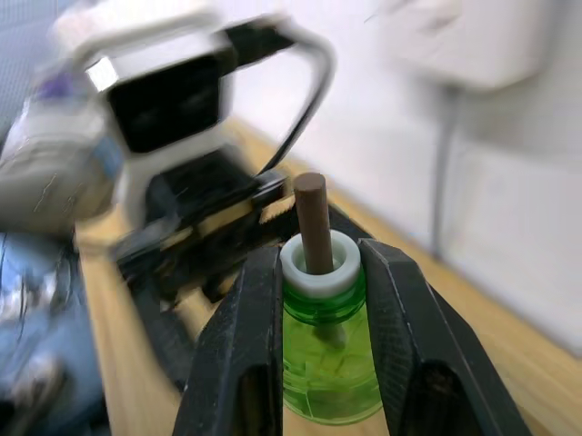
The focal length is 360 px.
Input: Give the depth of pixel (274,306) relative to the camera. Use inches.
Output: 2.7
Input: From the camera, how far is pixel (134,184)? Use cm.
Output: 14.4
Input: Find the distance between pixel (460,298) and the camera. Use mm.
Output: 278
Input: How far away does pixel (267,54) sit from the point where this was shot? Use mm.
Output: 140
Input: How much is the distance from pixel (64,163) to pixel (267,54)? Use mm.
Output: 117
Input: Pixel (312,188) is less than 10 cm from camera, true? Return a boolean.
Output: True
